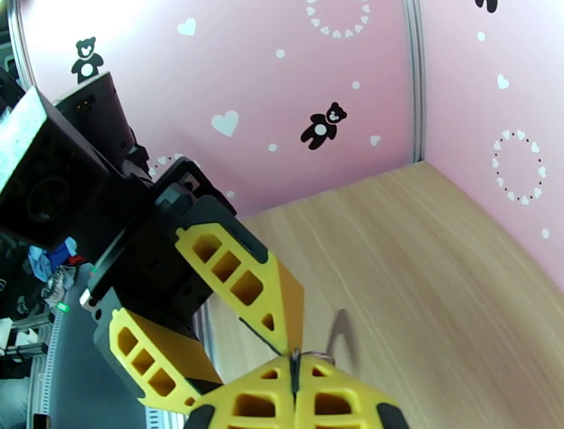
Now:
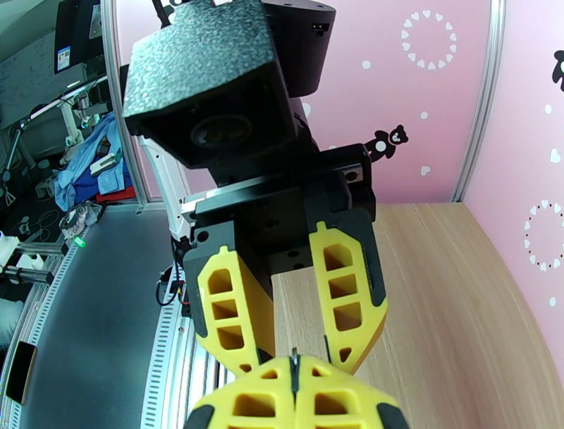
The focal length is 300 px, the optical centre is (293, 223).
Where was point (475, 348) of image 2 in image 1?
[473, 308]
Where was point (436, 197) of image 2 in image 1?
[396, 163]
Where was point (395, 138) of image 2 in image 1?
[332, 117]
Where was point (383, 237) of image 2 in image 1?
[347, 220]
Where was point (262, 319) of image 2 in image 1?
moved
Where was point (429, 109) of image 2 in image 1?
[359, 77]
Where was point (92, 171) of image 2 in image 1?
hidden
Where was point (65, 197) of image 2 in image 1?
[42, 268]
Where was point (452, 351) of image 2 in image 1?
[447, 318]
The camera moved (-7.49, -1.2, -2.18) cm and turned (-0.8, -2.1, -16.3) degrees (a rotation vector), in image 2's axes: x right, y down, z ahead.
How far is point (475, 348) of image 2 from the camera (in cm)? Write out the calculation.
Match in image 1: (473, 308)
Lens distortion: too large to triangulate
Depth ≈ 47.3 cm
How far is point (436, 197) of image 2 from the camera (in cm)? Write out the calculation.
Match in image 1: (396, 163)
Lens distortion: too large to triangulate
Depth ≈ 91.3 cm
